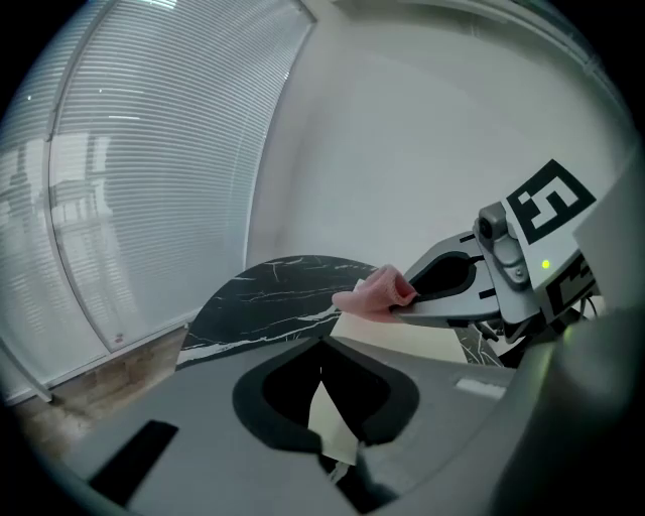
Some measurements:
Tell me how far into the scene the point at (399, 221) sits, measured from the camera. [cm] 80.3 cm
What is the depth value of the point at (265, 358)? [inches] 2.6 in
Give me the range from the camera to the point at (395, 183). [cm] 77.1 cm
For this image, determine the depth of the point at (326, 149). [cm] 91.0 cm
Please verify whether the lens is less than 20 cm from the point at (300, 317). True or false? false
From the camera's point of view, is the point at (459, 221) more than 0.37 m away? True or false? true
